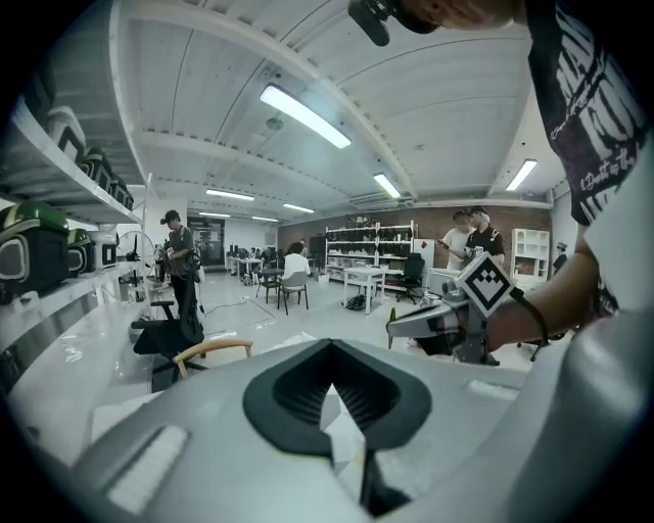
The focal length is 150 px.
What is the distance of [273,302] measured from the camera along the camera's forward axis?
3.008 meters

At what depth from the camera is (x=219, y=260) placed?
4914 millimetres

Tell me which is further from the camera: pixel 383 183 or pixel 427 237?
pixel 427 237

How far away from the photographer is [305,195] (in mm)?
4572

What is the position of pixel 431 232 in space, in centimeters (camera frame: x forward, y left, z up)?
(367.3, -278.6, 80.8)

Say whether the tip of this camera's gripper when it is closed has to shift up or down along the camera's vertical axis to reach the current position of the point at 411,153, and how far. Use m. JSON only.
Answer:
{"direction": "up", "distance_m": 1.915}

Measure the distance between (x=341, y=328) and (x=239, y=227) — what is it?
197.33 inches

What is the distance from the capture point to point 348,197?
451.6 centimetres

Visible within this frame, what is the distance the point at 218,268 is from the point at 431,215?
709.9cm

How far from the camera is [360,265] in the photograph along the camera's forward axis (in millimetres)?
4660

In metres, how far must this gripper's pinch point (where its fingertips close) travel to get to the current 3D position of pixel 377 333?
2.235

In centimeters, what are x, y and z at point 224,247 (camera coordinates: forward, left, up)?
(485.6, 368.6, 51.7)

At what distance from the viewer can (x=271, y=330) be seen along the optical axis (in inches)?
78.04

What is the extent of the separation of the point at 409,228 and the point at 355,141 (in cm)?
261.5

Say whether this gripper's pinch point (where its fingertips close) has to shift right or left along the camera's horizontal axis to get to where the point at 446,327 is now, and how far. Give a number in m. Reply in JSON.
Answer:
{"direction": "right", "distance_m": 0.161}

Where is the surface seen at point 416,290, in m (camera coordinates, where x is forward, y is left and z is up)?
(3.600, -2.248, -0.727)

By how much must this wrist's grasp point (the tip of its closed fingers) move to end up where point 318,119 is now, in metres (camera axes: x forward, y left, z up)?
(1.134, 0.111, 1.528)

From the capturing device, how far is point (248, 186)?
144.59 inches

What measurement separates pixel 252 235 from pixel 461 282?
5.994m

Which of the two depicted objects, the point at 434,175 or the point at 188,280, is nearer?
the point at 188,280

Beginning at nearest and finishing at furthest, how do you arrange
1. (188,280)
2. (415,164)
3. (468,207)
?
(188,280) < (415,164) < (468,207)

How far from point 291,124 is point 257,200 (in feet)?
11.420

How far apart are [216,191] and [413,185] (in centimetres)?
469.6

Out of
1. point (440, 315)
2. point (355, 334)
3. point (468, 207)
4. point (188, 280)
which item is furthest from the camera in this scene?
point (468, 207)

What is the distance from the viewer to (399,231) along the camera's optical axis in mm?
3953

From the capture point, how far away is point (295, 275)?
8.438ft

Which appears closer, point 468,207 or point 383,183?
point 383,183
